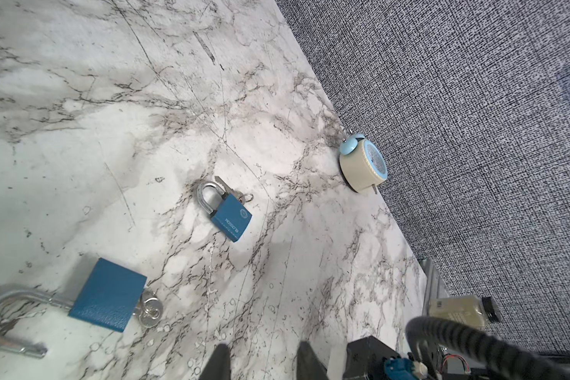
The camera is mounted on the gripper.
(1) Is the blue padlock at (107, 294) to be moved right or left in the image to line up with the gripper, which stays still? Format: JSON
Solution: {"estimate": "right"}
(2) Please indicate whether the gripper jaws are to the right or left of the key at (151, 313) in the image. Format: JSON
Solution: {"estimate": "right"}
